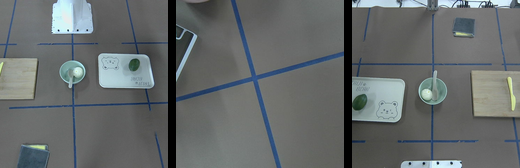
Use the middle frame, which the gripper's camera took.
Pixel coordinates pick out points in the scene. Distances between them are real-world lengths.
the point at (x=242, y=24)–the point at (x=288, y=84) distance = 16.6 centimetres
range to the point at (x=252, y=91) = 36.3 centimetres
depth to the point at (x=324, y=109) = 35.5 centimetres
